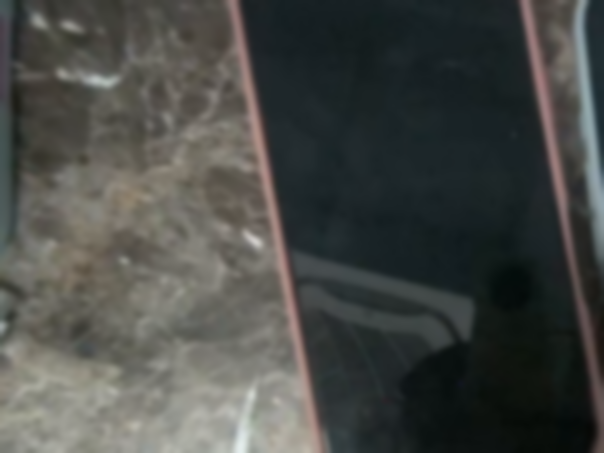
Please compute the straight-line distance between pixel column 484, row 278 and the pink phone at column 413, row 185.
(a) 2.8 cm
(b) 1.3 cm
a
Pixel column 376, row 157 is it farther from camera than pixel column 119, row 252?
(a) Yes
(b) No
b
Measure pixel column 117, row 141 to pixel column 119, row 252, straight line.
2.7 cm
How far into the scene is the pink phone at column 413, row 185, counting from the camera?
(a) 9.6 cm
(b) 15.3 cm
b
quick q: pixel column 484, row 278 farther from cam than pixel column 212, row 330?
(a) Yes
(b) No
b
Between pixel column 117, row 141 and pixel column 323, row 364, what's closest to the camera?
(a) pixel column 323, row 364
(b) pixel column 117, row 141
a
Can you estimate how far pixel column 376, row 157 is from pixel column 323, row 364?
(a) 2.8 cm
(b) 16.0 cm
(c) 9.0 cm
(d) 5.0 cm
d
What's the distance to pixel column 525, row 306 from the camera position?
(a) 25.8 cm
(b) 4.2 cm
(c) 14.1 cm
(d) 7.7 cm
c
